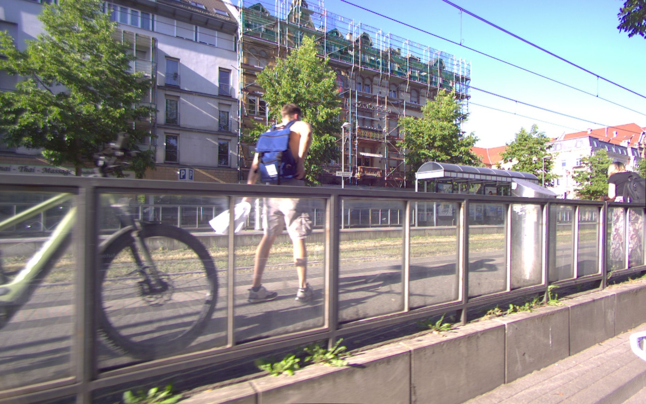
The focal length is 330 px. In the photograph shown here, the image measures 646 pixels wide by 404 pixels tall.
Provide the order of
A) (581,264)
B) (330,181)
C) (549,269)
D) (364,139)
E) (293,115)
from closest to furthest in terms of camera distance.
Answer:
(330,181), (293,115), (549,269), (581,264), (364,139)

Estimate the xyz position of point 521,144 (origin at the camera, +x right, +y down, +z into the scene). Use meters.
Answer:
(23.43, -6.81, 39.54)

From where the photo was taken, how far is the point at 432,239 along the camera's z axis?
37.7 feet

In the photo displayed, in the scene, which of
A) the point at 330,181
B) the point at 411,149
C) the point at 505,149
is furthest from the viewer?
the point at 505,149

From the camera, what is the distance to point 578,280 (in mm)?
3849

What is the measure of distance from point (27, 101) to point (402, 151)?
2649cm

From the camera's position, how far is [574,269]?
3565mm

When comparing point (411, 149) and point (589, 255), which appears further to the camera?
point (411, 149)

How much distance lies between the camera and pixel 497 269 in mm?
4358

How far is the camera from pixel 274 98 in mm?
3013

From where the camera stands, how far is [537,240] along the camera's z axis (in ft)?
10.00

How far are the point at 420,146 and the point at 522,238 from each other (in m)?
28.3

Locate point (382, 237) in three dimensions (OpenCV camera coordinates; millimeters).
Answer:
(2088, 1164, 12139)

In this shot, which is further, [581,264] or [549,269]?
[581,264]

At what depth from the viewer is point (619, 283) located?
3.79m

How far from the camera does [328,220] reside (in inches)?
77.2

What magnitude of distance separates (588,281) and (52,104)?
2038 cm

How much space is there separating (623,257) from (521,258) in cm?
177

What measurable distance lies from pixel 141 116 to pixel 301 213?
2389cm

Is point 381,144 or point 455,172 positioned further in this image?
point 381,144

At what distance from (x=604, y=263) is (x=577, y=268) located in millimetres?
612

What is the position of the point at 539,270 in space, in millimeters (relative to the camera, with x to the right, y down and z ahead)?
(2008, 596, 3104)

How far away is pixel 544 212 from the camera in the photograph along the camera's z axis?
3.21 meters
